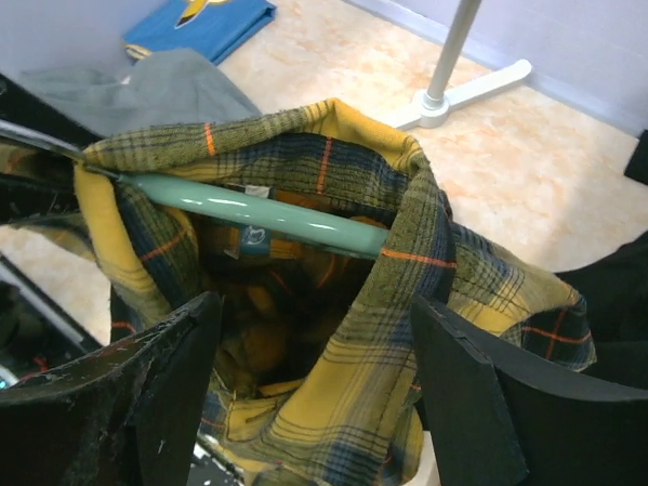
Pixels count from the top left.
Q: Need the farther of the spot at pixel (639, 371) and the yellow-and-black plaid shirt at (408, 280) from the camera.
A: spot at pixel (639, 371)
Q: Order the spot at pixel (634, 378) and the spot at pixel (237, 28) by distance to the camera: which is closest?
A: spot at pixel (634, 378)
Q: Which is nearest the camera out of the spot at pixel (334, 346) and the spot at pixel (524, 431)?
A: spot at pixel (524, 431)
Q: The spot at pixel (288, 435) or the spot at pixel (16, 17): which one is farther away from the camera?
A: spot at pixel (16, 17)
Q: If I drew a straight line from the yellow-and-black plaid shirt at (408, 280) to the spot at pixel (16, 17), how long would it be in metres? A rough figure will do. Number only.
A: 0.73
